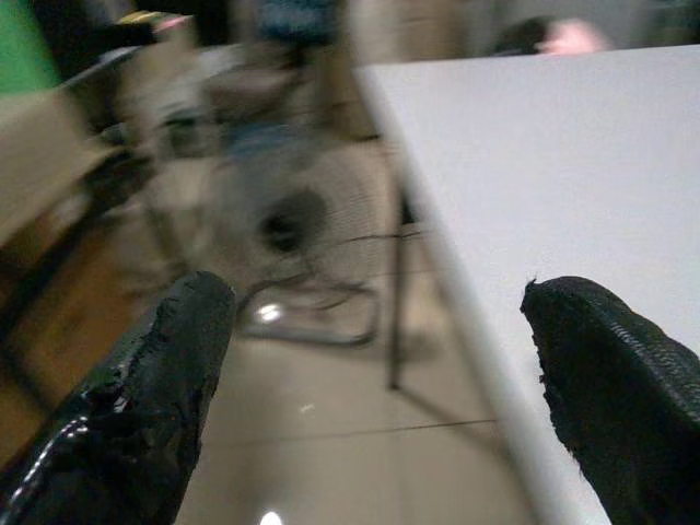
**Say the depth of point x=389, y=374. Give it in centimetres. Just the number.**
93.4

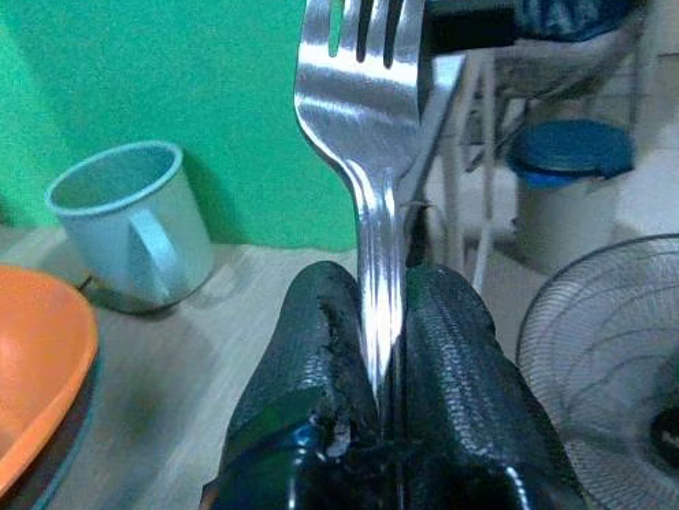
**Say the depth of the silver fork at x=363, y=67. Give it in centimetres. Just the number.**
11.8

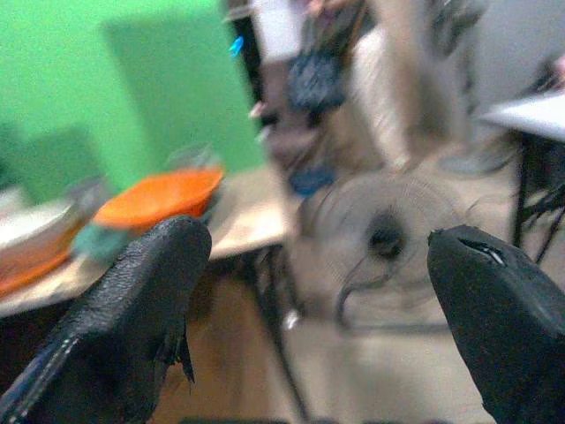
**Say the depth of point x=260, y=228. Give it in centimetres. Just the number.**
50.3

